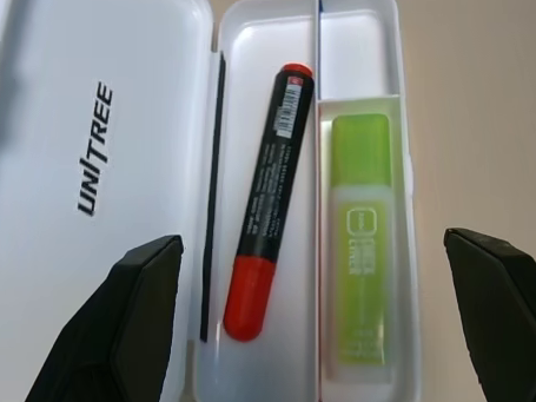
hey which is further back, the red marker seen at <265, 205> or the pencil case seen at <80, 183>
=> the red marker
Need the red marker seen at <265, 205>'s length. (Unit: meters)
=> 0.125 m
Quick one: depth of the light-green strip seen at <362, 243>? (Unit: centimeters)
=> 18.5 cm
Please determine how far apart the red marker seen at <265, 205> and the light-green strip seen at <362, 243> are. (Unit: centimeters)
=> 4.2 cm
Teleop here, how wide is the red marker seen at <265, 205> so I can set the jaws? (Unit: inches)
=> 0.7 in
